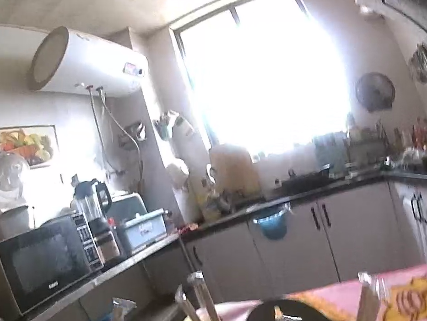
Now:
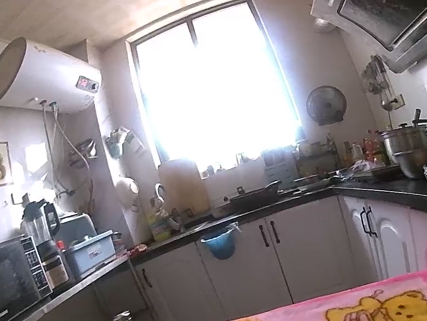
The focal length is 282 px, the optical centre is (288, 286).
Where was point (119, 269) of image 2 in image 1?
[170, 246]
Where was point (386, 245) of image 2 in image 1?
out of view
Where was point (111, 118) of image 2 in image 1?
[160, 102]
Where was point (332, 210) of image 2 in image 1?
[383, 195]
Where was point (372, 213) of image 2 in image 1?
[423, 200]
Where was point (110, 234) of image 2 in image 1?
[161, 213]
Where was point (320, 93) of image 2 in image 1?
[369, 80]
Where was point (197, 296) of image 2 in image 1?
[247, 274]
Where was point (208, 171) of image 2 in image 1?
[258, 155]
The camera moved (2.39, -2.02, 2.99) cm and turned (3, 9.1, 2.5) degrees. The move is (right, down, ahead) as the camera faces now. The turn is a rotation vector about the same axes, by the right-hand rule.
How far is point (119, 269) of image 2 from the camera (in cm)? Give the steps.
In image 1: (170, 246)
Lens distortion: too large to triangulate
Estimated depth ≈ 149.2 cm
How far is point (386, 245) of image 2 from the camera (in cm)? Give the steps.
In image 1: out of view, so can't triangulate
Estimated depth ≈ 98.1 cm
